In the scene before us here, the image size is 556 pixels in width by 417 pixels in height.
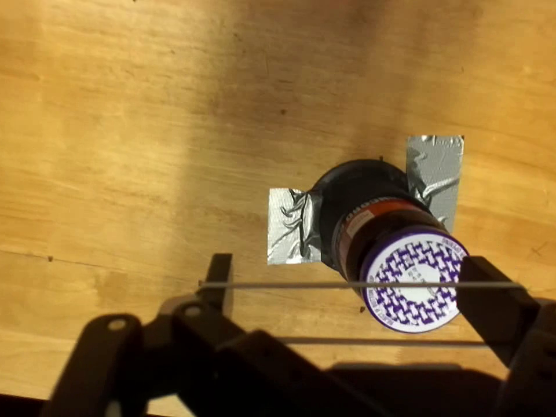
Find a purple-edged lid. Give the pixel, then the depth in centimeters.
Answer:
(415,269), 24.4 centimeters

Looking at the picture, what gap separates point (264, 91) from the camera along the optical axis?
1.143 ft

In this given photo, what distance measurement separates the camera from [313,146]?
36.2cm

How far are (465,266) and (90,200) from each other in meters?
0.308

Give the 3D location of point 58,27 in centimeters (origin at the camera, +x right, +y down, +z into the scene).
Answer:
(-17.1, -14.1, 32.7)

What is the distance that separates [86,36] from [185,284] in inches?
8.71

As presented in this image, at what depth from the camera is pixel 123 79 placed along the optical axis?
33.9 centimetres

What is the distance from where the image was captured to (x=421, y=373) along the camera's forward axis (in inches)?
3.75

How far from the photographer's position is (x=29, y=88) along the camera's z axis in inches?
13.25

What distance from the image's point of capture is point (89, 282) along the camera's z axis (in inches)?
14.92

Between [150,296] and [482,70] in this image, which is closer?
[482,70]

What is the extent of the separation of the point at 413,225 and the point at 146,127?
226 mm

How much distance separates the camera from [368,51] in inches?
13.61

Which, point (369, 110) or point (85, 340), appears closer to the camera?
point (85, 340)

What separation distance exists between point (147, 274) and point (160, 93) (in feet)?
0.522

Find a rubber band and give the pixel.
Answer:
[276, 285]

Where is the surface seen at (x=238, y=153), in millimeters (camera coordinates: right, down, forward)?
(-33, -47, 359)

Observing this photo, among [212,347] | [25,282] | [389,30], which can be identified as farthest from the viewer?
[25,282]

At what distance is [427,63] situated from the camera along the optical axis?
0.351m
